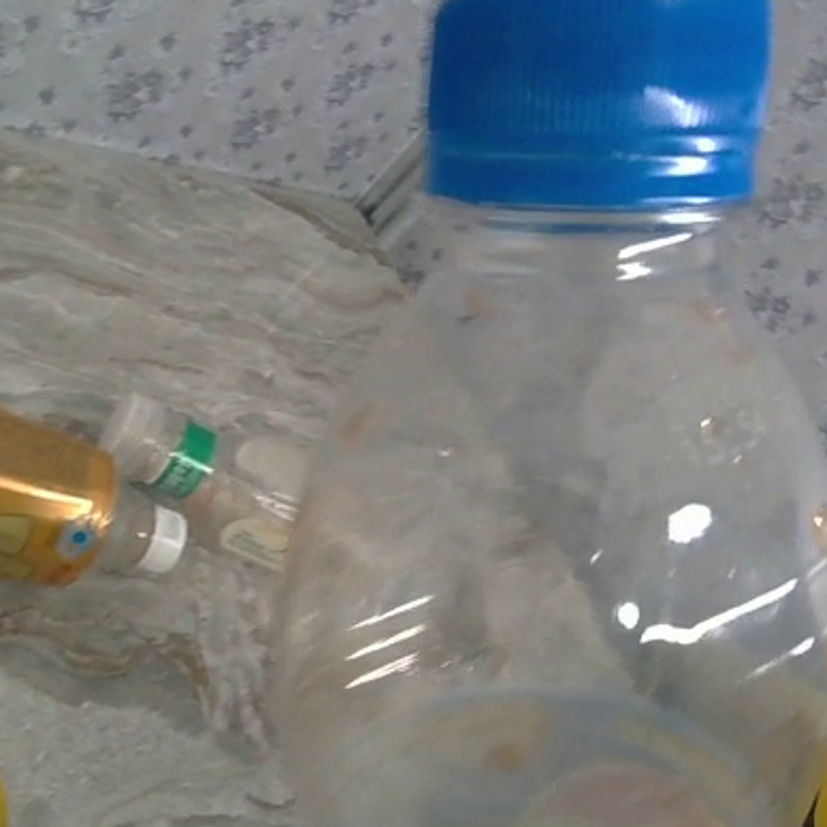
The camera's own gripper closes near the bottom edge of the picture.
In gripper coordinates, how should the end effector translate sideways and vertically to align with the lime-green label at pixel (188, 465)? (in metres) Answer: 0.109m to the left, 0.104m down
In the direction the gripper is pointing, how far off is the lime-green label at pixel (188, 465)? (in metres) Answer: around 0.311m
